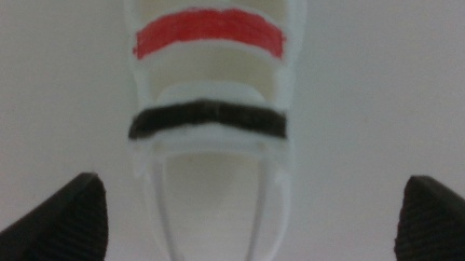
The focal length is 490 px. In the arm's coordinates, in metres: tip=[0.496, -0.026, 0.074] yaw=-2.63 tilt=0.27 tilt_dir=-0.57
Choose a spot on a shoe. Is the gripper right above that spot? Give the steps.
Shoe: at (207, 49)
Spot straight below the gripper: (263, 150)
Offset right in the picture ≈ -0.014 m
Offset up in the picture ≈ 0.038 m
Picture right, in the arm's axes = (cos(yaw), sin(yaw)) = (cos(-2.63), sin(-2.63)) = (-0.872, -0.490)
Picture up, in the arm's axes = (-sin(yaw), cos(yaw)) = (0.490, -0.872)
Move = offset right · picture right + offset up · picture up = -0.014 · (-0.872, -0.490) + 0.038 · (0.490, -0.872) = (0.031, -0.026) m
Target = tip + move = (0.496, -0.026) + (0.031, -0.026) = (0.527, -0.052) m
Distance to move = √(0.031² + (-0.026)²) = 0.040 m
Lined up (within 0.02 m)? 0.040 ≥ 0.02, so no
